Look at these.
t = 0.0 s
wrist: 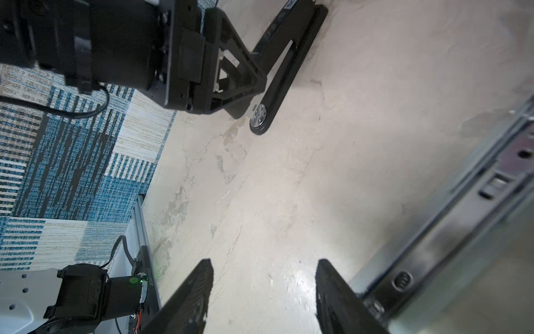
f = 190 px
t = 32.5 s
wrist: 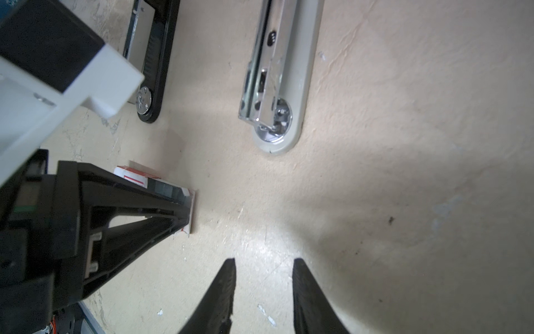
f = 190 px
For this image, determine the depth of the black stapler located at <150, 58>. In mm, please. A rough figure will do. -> 199mm
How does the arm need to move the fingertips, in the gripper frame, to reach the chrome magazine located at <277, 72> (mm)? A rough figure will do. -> Right by 10mm, up by 83mm and forward by 59mm
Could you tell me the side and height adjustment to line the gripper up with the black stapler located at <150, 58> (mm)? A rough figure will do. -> Left by 117mm and up by 93mm
